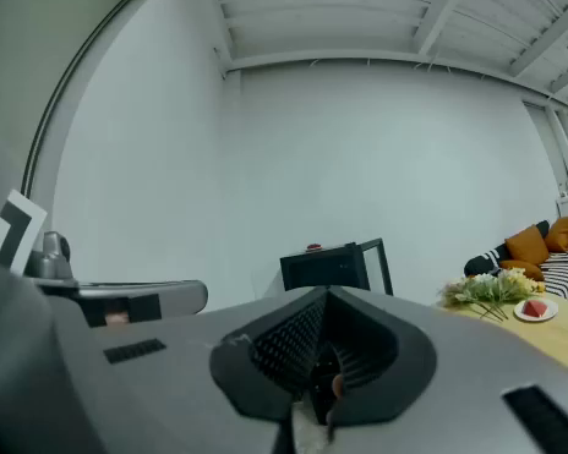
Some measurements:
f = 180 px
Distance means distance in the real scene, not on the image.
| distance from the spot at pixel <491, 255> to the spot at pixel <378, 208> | 43.5 inches |
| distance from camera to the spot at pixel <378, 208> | 46.8 inches |
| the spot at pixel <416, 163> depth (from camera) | 45.7 inches |
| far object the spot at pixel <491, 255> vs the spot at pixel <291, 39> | the spot at pixel <291, 39> |
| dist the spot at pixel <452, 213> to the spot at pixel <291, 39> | 82.7 inches |
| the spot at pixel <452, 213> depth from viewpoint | 42.9 inches |
